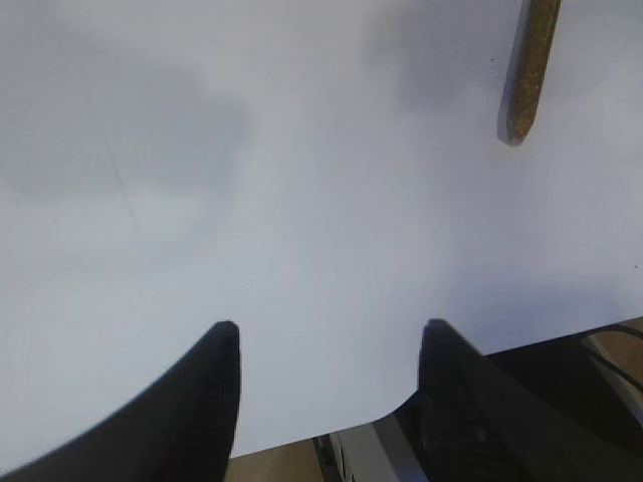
The estimated depth of the spot at pixel (274,202) from the camera is 27.0 cm.
In camera coordinates, the spot at pixel (359,204) has a depth of 27.5 cm.
The distance between the lens and the spot at pixel (127,40) is 24.6 cm.
The spot at pixel (304,173) has a depth from the camera of 26.8 cm.
